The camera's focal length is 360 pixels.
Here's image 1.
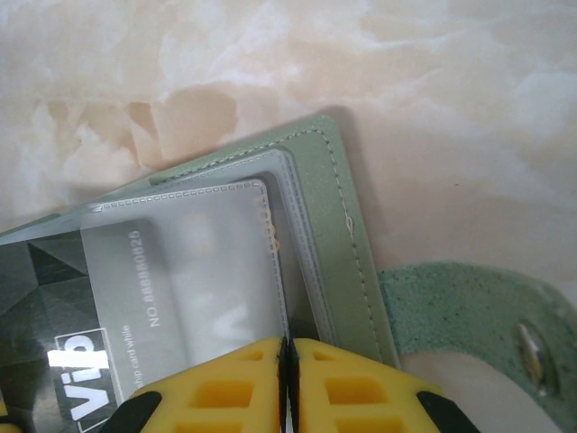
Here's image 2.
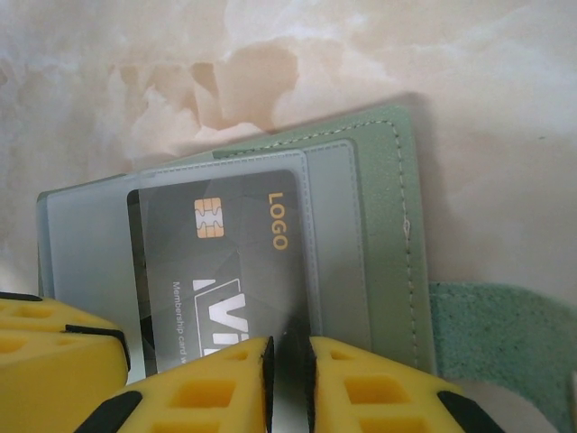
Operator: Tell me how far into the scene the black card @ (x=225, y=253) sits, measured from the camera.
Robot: Roughly 10.1 cm from the viewpoint.
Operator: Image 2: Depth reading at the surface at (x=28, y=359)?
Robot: Looks like 7.8 cm.
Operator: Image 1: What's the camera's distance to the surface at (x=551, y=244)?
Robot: Approximately 7.8 cm.
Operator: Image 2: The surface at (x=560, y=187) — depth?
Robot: I'd estimate 7.2 cm.
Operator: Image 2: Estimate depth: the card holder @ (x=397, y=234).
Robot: Approximately 8.2 cm.
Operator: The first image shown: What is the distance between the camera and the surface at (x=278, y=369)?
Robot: It's about 7.3 cm away.
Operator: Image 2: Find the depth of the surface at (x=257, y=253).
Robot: I'd estimate 9.7 cm.
